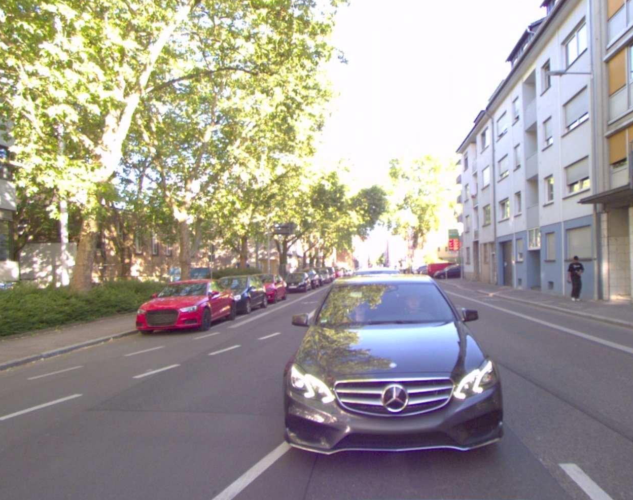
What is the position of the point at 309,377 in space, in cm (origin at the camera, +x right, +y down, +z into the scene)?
(-3, 103, 369)

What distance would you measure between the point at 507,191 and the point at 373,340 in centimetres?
2715

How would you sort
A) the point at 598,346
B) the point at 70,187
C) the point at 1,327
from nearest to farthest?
1. the point at 598,346
2. the point at 1,327
3. the point at 70,187

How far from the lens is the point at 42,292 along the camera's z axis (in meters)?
15.7

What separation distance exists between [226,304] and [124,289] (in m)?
6.23

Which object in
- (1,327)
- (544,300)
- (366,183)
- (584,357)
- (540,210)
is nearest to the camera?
(584,357)

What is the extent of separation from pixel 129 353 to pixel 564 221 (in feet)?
59.4

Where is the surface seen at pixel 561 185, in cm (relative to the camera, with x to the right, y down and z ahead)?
(1127, -294, 2001)

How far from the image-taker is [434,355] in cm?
387

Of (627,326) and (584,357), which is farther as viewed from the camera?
(627,326)

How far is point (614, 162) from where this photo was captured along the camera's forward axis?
1557cm

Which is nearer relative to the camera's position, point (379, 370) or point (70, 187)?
point (379, 370)

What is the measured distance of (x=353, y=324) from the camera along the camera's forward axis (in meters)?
5.64

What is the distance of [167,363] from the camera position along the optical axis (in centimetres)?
906

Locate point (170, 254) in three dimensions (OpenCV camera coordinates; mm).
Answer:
(-16669, 621, 57189)

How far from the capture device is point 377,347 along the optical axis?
4.19 metres

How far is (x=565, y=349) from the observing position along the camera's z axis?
855 centimetres

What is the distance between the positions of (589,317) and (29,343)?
15.2 meters

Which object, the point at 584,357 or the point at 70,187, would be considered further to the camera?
the point at 70,187

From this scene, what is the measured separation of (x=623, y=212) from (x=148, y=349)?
16141 mm

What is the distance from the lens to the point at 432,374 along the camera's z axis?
3514mm

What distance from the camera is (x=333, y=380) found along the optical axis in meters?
3.64

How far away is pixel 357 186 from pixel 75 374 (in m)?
44.1
